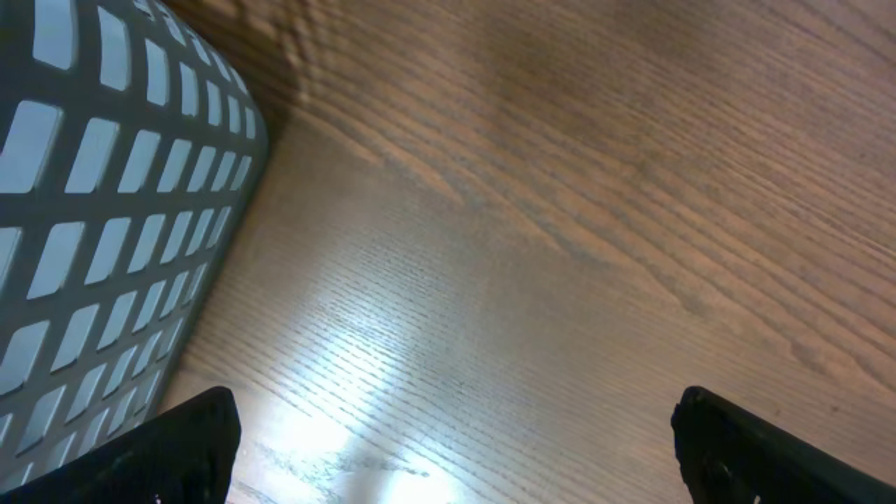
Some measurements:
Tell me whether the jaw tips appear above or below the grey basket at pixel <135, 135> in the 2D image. below
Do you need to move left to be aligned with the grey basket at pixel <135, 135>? yes
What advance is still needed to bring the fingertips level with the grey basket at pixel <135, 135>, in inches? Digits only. 3.3
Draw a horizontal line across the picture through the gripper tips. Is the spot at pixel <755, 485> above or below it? below
